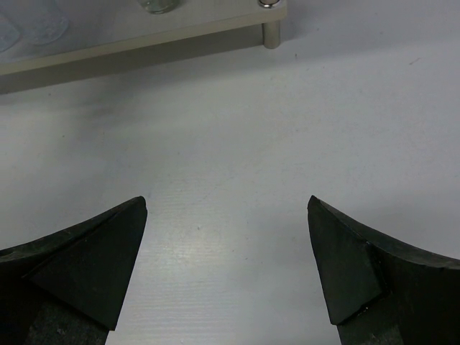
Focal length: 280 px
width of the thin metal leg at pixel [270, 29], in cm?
2.4
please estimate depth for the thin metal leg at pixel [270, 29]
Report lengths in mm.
378
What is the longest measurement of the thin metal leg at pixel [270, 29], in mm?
37
